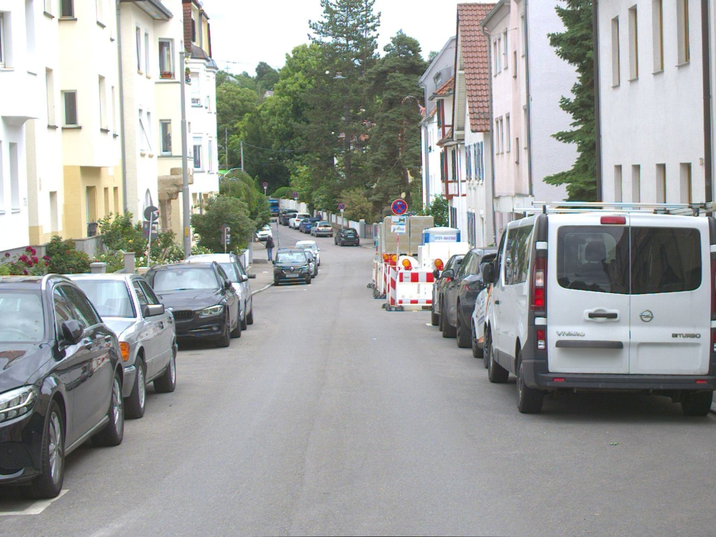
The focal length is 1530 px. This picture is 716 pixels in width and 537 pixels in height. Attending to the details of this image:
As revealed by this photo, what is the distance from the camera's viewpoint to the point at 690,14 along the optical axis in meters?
24.7

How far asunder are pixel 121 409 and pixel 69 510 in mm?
2768

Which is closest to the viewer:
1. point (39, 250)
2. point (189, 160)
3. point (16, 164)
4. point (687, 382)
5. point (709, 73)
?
point (687, 382)

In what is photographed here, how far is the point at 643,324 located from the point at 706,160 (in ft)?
34.2

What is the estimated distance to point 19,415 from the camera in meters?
9.60

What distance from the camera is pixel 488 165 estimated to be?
68.8 meters

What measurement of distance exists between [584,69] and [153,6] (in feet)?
64.9

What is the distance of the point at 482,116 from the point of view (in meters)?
69.5

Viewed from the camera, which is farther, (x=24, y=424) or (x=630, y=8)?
(x=630, y=8)

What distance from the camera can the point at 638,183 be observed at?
2966 cm

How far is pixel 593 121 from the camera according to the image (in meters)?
38.6

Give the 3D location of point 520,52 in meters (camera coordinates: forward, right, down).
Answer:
(52.97, 5.62, -7.42)

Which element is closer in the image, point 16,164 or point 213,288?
point 213,288

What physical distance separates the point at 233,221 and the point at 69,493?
6115 cm

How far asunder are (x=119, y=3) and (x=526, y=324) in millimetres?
34860

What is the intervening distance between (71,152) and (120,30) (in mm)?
5639

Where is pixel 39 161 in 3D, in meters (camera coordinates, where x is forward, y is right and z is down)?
(36.84, -7.63, -2.55)

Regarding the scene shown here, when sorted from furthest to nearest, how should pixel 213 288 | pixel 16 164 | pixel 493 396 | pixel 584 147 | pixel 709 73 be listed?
pixel 584 147 > pixel 16 164 > pixel 213 288 > pixel 709 73 > pixel 493 396

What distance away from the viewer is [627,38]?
30634 mm

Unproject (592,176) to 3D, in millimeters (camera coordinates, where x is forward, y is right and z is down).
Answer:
(38678, 5935, -2311)

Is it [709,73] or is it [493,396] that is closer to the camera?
[493,396]

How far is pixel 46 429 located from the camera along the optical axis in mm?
9526

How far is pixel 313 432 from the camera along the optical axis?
13.5m
